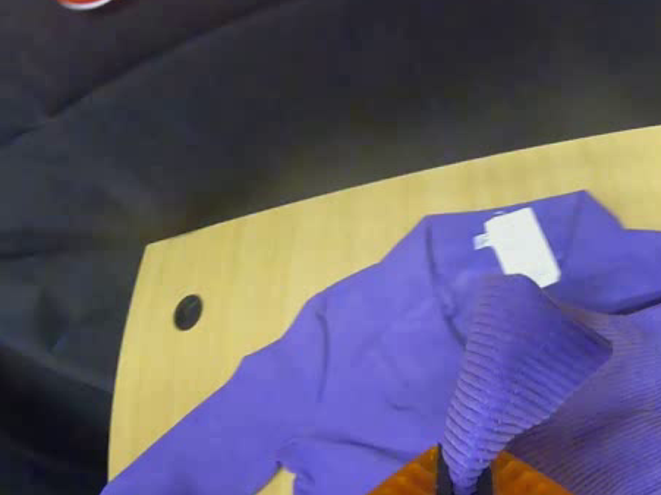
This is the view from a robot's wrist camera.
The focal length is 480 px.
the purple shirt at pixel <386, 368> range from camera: 420 mm.
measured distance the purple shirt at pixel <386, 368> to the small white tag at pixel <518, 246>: 187 mm.
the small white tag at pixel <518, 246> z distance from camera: 437 mm.
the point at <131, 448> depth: 550 mm.
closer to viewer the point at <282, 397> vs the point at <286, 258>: The point at <282, 397>.
